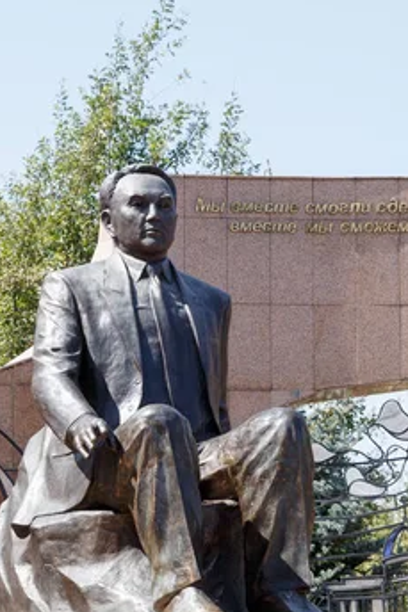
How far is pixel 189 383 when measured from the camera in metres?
6.89

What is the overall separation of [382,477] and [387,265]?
1.48m

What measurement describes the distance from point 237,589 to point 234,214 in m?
5.85

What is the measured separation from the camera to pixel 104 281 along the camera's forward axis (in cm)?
701

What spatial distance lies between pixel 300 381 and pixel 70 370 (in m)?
5.39

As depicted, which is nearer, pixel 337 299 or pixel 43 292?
pixel 43 292

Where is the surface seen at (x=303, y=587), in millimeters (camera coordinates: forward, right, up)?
(6384, 328, -927)

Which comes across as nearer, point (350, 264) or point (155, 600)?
point (155, 600)

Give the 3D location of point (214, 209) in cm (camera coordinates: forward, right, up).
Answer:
(1208, 7, 60)

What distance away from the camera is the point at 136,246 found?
705 cm

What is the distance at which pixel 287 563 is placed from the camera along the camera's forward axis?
20.9ft

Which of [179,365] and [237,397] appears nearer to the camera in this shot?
[179,365]

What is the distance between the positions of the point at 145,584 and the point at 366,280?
5989mm

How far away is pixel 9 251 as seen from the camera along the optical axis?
1022 inches

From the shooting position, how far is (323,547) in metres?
16.6

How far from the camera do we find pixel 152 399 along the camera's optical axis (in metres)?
6.77

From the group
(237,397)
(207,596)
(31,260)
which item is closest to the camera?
(207,596)

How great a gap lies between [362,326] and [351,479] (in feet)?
3.60

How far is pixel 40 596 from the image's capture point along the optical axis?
660 centimetres

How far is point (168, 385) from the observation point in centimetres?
682

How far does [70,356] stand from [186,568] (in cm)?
106

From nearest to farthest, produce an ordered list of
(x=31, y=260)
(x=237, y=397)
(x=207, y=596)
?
(x=207, y=596)
(x=237, y=397)
(x=31, y=260)

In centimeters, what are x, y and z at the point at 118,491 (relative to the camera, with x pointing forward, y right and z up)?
(646, -28, -62)
